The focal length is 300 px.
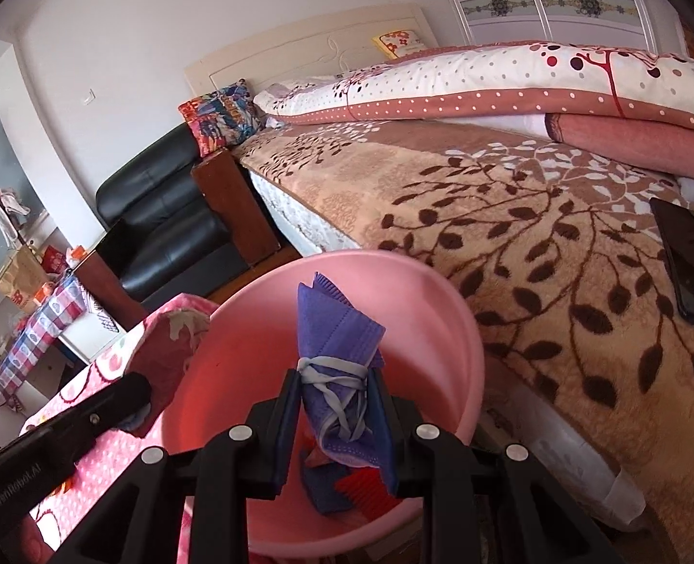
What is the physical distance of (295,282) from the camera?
0.260 m

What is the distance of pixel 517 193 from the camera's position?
0.243 m

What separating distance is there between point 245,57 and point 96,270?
4.639ft

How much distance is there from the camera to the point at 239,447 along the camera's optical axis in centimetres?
6.7

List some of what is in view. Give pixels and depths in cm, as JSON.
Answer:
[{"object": "purple face mask", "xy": [338, 333], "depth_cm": 12.6}]

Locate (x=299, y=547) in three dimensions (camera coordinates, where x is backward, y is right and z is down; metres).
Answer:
(-0.089, -0.019, 0.114)

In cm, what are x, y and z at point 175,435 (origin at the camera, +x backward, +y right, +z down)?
(-16.4, -12.2, 10.7)

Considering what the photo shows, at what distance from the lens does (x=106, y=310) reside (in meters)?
1.058

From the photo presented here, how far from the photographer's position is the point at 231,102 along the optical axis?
4.327 feet

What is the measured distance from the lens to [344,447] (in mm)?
105

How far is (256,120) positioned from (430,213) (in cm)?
153.4

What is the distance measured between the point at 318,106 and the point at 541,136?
2.282 feet

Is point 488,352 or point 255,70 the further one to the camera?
point 255,70

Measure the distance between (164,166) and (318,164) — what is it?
4.315 feet

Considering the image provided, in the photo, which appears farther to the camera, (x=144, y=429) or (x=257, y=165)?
(x=257, y=165)

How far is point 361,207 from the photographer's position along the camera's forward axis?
0.365 meters

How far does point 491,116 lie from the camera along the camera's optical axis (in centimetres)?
36.2

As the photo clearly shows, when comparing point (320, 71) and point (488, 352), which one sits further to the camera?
point (320, 71)
